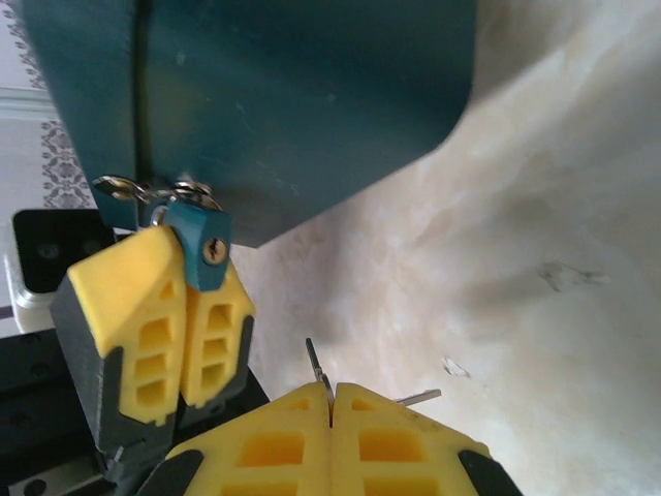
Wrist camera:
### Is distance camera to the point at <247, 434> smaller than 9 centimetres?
yes

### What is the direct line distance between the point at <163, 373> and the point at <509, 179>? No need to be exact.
~12 centimetres

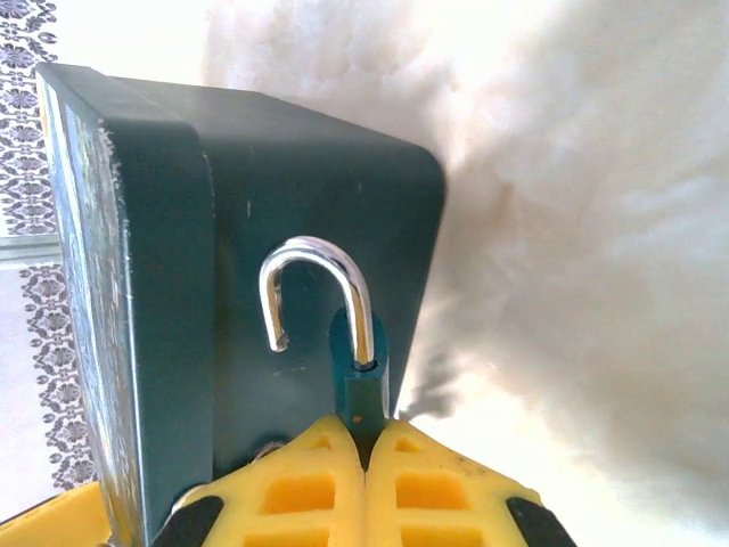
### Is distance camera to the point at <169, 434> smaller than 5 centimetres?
no

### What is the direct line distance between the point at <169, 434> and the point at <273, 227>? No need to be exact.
~5 centimetres

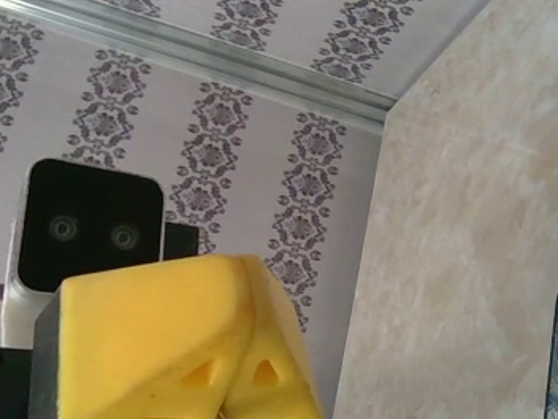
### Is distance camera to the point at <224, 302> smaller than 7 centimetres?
no

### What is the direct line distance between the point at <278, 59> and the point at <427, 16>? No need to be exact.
~21 centimetres

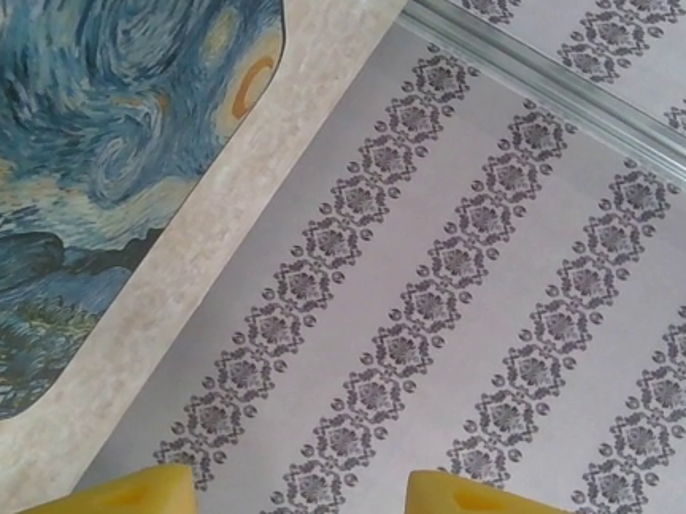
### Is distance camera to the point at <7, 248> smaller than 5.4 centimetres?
no

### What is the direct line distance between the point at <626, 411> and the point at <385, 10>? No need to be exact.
~50 centimetres

